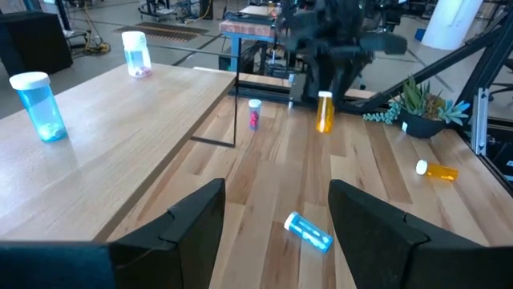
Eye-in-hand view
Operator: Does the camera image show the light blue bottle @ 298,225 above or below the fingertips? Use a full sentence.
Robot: The light blue bottle @ 298,225 appears below the fingertips in the camera image.
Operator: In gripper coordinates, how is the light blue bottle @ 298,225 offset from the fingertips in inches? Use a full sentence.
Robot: Getting the fingertips onto the light blue bottle @ 298,225 requires moving 1.7 inches right, 6.5 inches down and 7.8 inches forward.
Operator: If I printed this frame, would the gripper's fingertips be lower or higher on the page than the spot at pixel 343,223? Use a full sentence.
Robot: In the frame, the gripper's fingertips appear higher than the spot at pixel 343,223.
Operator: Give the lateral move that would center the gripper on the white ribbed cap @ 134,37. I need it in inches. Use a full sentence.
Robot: Relative to the jaws, the side-to-side position of the white ribbed cap @ 134,37 is 7.8 inches left.
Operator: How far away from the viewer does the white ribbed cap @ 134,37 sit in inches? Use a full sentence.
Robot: The photo places the white ribbed cap @ 134,37 at a depth of 15.2 inches.
